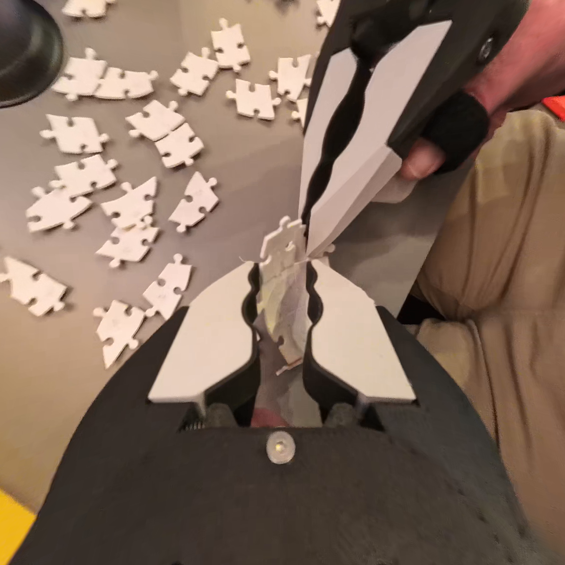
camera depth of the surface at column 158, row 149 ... 17 cm.
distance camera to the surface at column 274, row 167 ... 18 cm.
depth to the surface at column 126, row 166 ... 17 cm.
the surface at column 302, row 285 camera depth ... 15 cm.
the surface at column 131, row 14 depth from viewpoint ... 18 cm.
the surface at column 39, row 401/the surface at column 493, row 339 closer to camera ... The surface at column 39, row 401.
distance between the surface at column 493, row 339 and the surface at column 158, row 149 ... 35 cm.
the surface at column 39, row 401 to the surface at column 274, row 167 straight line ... 23 cm.
